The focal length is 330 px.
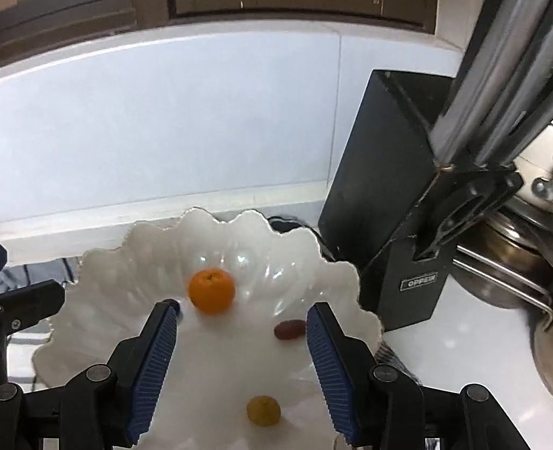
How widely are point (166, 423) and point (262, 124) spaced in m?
0.312

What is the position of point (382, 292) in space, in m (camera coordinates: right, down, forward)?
(0.094, 0.059, 0.277)

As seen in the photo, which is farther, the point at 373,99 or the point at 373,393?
the point at 373,99

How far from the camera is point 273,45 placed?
0.298 meters

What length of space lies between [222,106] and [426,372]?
0.339m

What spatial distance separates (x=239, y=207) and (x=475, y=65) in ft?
1.024

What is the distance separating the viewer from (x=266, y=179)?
1.308 feet

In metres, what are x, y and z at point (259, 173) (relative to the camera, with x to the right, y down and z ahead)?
(-0.020, -0.061, 0.390)

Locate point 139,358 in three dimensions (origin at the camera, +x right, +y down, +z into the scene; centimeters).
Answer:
(-3.7, 3.7, 8.1)

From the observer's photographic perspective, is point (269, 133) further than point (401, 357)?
Yes

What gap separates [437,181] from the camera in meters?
0.184

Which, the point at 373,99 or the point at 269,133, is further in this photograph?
the point at 269,133

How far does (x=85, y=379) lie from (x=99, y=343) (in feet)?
0.788

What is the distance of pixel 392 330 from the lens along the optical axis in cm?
31.6

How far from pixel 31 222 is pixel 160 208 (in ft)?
0.598

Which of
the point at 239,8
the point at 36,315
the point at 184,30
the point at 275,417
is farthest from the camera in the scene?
the point at 239,8

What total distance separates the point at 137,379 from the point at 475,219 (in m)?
0.236

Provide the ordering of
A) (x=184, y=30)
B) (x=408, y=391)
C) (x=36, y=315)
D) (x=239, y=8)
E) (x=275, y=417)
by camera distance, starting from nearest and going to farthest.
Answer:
(x=408, y=391), (x=36, y=315), (x=275, y=417), (x=184, y=30), (x=239, y=8)

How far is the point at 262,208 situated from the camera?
1.325ft

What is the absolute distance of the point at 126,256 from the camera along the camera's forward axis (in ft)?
1.027

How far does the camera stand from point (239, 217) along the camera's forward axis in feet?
1.140

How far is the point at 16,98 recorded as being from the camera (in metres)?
0.250

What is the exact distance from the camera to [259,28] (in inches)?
11.67
